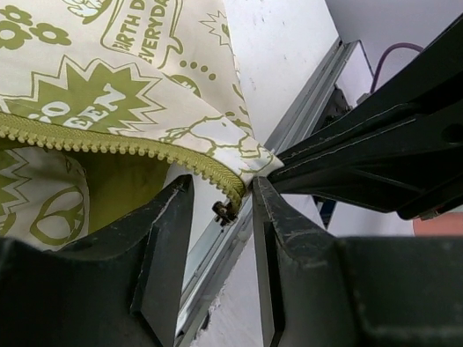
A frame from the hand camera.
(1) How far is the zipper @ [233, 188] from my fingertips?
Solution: 14 millimeters
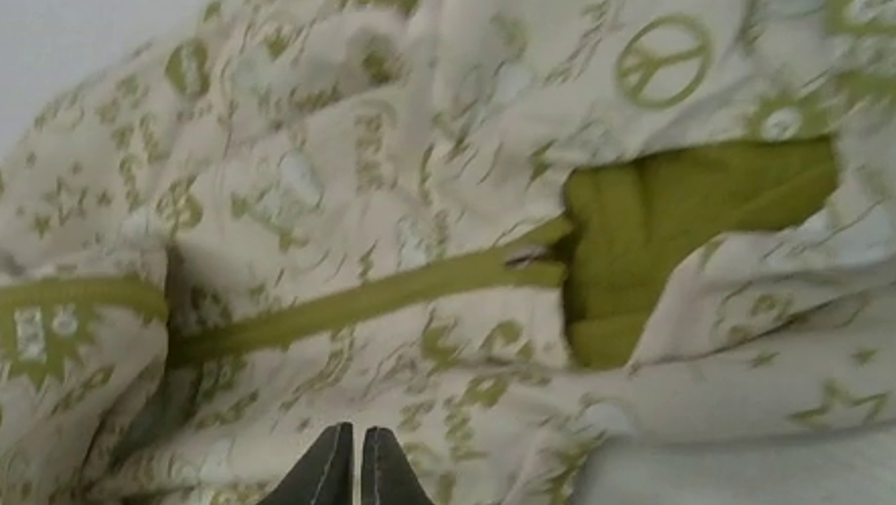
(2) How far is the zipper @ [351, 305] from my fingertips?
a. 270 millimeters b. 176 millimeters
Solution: b
